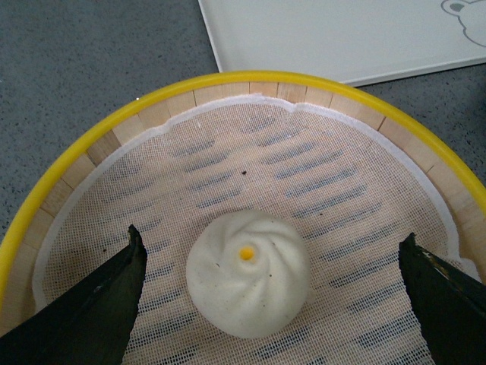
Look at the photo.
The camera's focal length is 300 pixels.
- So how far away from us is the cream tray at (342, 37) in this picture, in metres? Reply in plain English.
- The cream tray at (342, 37) sits 0.306m from the camera.
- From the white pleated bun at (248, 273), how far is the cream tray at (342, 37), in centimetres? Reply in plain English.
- From the white pleated bun at (248, 273) to the cream tray at (342, 37) it is 28.0cm.
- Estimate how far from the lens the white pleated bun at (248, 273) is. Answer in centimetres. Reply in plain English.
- Along the camera's viewing axis, the white pleated bun at (248, 273) is 12.2cm out.
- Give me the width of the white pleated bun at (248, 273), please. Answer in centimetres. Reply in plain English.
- The span of the white pleated bun at (248, 273) from edge to edge is 5.5cm.
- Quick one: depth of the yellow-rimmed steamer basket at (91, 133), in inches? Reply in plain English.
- From where the picture was taken, the yellow-rimmed steamer basket at (91, 133) is about 6.2in away.
